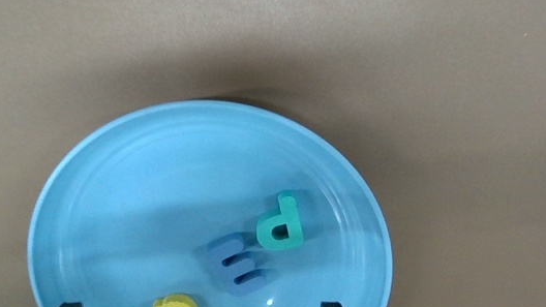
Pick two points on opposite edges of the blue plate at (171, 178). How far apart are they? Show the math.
Physical span ≈ 19.1 cm
Opposite edges: (29, 251), (390, 251)
Span in the image = 390 − 29 = 361 px
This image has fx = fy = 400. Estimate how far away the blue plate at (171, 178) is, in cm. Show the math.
Distance = focal length × physical span ÷ span in the image = 400 × 19.1 ÷ 361 = 21.2 cm
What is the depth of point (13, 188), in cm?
23.3
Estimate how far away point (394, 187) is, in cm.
22.1
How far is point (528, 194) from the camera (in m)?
0.219
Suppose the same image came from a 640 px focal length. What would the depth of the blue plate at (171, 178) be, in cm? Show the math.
Distance = focal length × physical span ÷ span in the image = 640 × 19.1 ÷ 361 = 33.9 cm
